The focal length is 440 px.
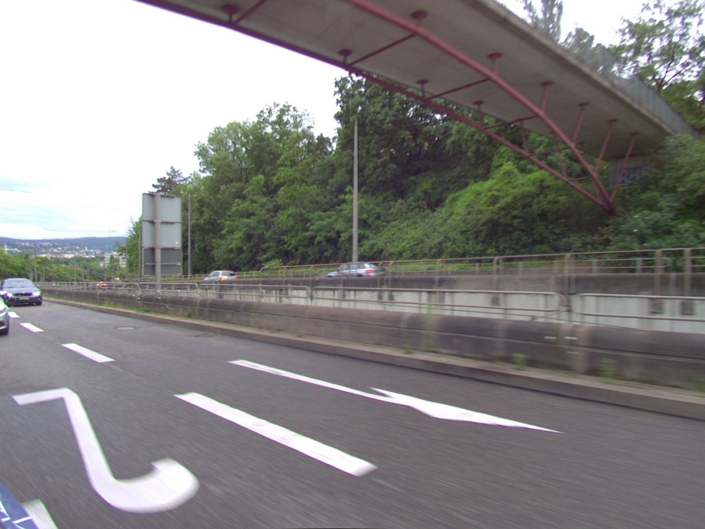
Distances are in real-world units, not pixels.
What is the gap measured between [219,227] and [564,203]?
4368 cm

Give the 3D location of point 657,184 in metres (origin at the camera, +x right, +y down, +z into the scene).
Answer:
(15.54, -3.95, 23.10)

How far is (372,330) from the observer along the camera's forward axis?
814 cm

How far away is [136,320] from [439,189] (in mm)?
27091

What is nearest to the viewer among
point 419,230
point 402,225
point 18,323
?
point 18,323

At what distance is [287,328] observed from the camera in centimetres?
990

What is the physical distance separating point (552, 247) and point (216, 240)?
1629 inches

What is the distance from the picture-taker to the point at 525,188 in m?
24.6

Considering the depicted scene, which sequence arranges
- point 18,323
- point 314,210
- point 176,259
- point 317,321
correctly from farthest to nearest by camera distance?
point 314,210 → point 176,259 → point 18,323 → point 317,321

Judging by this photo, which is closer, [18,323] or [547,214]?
[18,323]

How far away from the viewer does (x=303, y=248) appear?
40.4m

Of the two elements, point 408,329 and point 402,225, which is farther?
point 402,225

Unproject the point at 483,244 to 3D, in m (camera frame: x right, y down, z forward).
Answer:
(7.81, -1.17, 26.67)

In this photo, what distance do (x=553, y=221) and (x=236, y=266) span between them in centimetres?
3335

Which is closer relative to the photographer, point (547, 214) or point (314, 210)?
point (547, 214)

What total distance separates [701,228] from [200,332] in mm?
20809

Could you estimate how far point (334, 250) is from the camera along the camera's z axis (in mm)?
37949

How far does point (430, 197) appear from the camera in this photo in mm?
36419

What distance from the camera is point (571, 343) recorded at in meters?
5.83

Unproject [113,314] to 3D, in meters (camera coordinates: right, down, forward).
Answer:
(-9.35, 1.88, 16.86)

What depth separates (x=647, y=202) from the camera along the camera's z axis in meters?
22.1

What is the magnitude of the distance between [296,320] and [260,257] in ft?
118

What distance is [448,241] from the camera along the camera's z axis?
2940 centimetres
